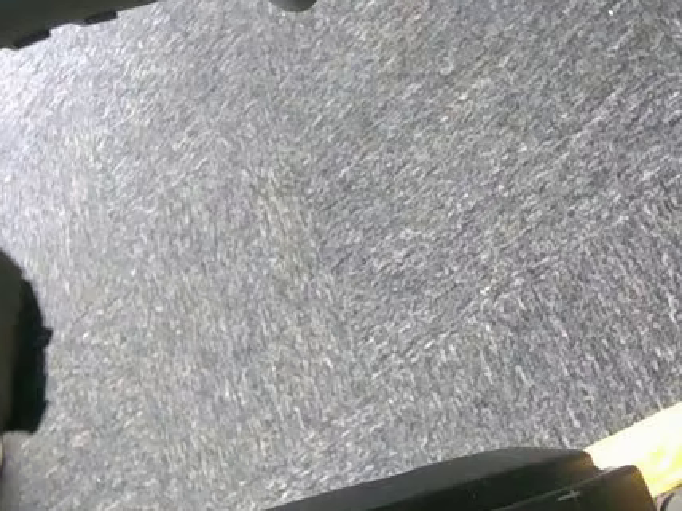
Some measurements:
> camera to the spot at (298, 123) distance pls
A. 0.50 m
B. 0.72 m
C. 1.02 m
C
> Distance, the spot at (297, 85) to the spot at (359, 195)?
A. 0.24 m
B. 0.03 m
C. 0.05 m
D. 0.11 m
A
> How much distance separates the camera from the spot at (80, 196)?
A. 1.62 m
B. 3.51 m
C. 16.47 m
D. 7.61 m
A
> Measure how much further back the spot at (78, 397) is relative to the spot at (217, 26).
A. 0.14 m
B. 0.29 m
B
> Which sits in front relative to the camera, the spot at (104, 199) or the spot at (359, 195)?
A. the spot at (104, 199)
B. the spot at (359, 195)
B
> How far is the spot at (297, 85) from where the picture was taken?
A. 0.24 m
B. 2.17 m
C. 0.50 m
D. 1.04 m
D
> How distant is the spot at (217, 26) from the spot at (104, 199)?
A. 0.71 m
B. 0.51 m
B
